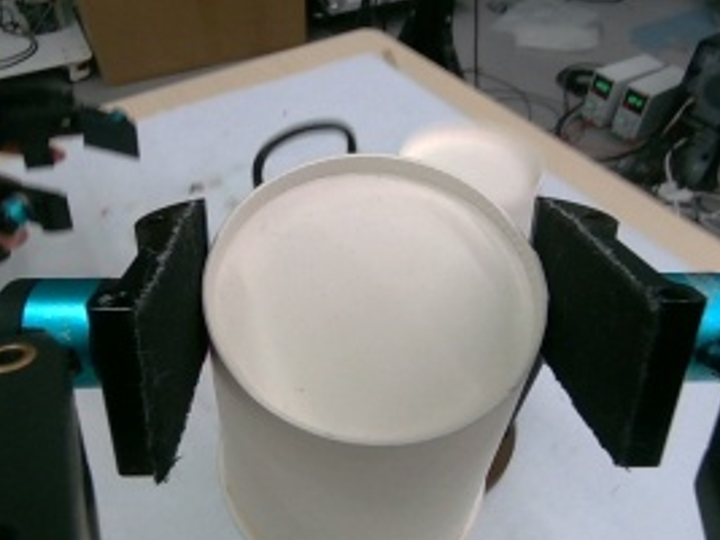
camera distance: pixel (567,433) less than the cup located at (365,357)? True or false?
False.

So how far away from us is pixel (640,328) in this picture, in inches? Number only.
3.0

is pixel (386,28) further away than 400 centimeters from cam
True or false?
False.

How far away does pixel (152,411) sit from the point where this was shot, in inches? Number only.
3.0

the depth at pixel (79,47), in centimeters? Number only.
189.8

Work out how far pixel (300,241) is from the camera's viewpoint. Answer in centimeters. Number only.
10.0

